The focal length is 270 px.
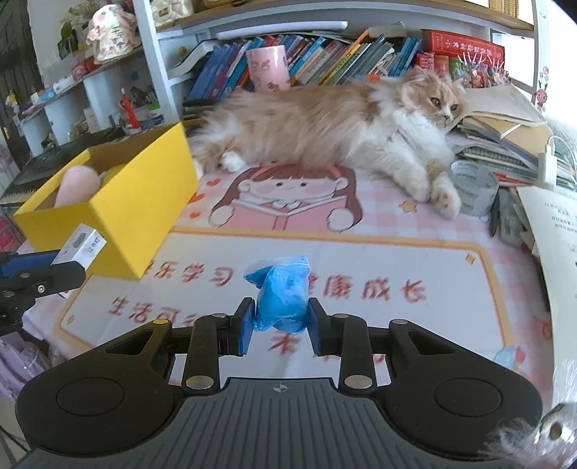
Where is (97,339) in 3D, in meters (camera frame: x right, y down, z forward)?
(-0.195, 0.107, 0.231)

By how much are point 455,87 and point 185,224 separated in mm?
494

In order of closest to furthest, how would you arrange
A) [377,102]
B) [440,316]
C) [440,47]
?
[440,316]
[377,102]
[440,47]

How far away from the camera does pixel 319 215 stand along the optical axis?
0.331 metres

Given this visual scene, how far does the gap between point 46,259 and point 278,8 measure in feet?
2.231

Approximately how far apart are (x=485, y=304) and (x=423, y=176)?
0.193 metres

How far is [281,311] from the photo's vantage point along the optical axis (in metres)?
0.122

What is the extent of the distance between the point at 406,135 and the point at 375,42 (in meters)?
0.300

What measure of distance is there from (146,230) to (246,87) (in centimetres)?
49.5

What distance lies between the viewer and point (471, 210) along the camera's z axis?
0.940ft

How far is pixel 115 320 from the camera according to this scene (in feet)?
0.815

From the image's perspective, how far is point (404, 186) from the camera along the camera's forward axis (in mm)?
342

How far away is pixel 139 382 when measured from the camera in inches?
2.03

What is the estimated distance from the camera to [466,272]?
0.231 metres

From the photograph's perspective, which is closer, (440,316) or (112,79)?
(440,316)

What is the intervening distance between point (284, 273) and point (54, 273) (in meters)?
0.144

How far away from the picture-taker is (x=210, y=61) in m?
0.586

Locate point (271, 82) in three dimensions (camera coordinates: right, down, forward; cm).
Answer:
(-1.3, -34.3, 51.7)

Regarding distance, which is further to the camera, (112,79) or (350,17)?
(112,79)

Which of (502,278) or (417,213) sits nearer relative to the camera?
(502,278)

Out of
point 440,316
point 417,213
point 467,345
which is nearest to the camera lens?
point 467,345

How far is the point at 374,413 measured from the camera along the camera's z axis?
4.5 centimetres

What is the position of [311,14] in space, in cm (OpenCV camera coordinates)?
(8.5, -56.7, 49.9)
